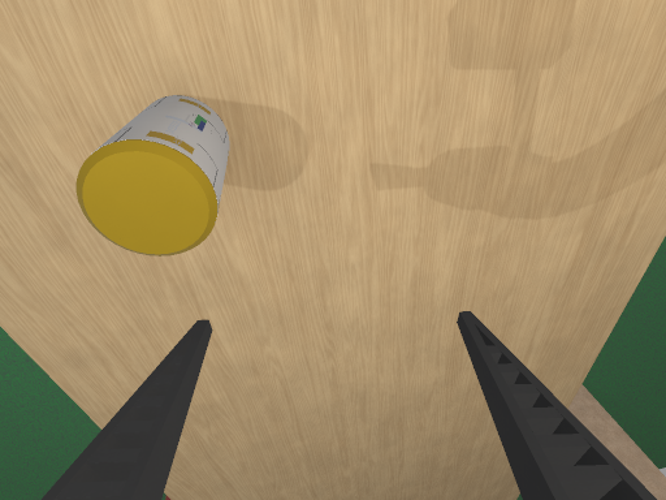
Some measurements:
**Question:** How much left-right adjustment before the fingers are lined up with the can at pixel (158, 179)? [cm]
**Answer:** About 8.5 cm to the left.

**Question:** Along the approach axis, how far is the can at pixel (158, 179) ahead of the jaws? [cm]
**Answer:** Around 7.7 cm to go.

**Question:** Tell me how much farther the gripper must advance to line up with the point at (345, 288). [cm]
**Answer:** Around 21.5 cm forward.

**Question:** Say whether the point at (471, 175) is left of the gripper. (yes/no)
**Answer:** No

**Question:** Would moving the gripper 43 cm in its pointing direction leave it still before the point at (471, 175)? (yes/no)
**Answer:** No

